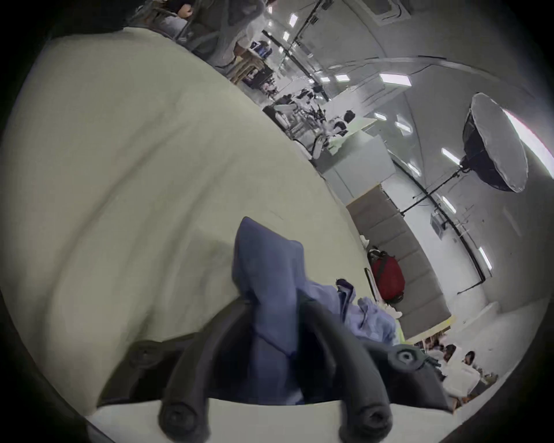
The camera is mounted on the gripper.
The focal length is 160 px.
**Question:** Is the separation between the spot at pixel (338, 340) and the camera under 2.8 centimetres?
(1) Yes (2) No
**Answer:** 2

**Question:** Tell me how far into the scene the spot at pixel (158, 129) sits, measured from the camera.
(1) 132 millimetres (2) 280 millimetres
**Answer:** 1

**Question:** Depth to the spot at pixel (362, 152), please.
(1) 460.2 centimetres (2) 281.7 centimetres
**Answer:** 2

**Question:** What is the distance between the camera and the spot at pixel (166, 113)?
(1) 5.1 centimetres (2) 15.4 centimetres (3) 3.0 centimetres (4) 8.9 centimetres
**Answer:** 2

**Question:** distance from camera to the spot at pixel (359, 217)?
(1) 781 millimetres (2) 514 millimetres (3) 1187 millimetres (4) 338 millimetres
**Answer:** 3

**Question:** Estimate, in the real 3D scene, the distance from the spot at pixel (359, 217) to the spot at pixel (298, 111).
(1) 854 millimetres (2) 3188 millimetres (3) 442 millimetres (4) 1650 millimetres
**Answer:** 2

